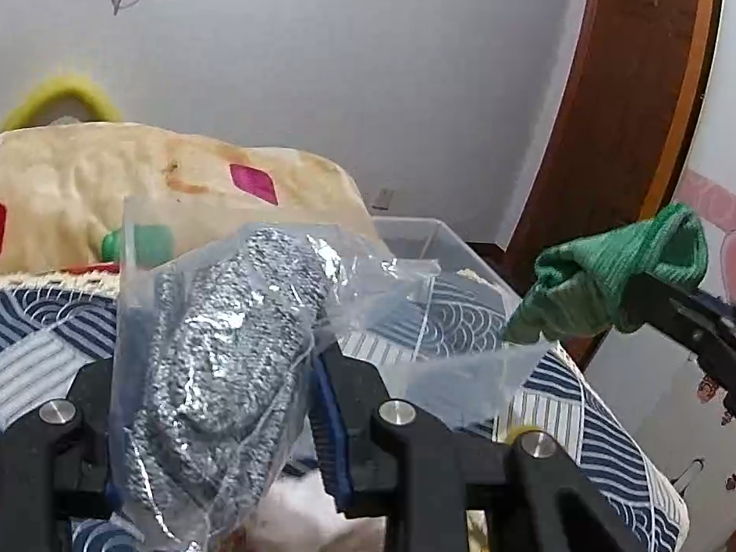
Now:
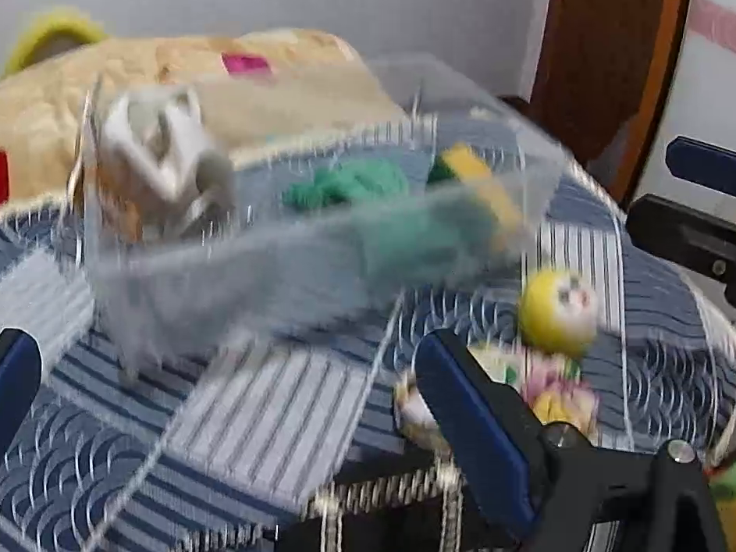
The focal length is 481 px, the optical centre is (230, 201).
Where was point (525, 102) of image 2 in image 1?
[502, 250]
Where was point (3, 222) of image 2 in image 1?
[10, 289]
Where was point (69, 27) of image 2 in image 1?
[80, 92]
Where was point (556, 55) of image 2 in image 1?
[540, 209]
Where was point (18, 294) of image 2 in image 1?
[21, 371]
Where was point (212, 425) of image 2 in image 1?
hidden
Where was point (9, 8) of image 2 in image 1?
[30, 56]
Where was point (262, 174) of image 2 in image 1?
hidden
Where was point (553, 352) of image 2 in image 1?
hidden
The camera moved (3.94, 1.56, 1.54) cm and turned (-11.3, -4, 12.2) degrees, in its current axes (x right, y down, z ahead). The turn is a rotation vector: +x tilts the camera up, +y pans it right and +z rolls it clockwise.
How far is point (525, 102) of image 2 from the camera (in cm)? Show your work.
Match in image 1: (502, 250)
Lens distortion: too large to triangulate
Depth by eye ≈ 209.5 cm
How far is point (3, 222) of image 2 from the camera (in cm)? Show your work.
Match in image 1: (10, 289)
Lens distortion: too large to triangulate
Depth by eye ≈ 32.1 cm
